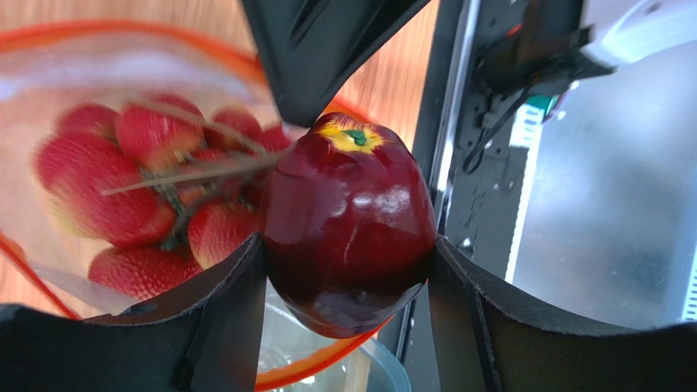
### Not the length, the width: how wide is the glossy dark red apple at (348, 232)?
0.069m

